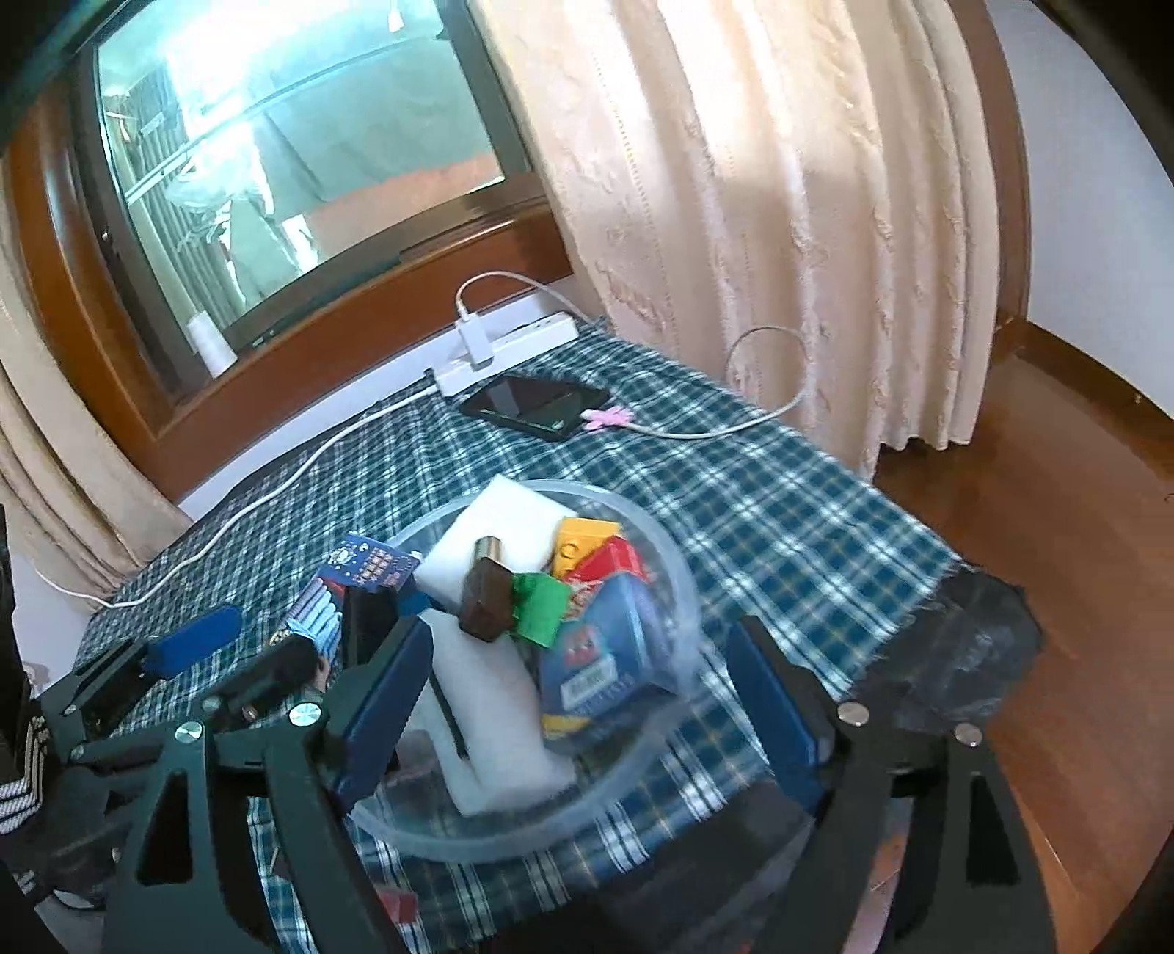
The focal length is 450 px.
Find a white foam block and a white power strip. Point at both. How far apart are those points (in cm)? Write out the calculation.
White foam block: at (507, 511), depth: about 25.9 cm
White power strip: at (536, 339), depth: about 52.8 cm
Difference across the image: about 20.6 cm
Depth difference = 52.8 - 25.9 = 26.9 cm
Distance = sqrt(difference across the image^2 + depth difference^2) = sqrt(20.6^2 + 26.9^2) = 33.9 cm
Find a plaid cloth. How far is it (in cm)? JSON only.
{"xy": [780, 534], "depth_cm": 23.9}
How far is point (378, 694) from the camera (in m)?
0.078
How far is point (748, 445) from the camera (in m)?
0.301
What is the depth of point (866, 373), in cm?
79.6
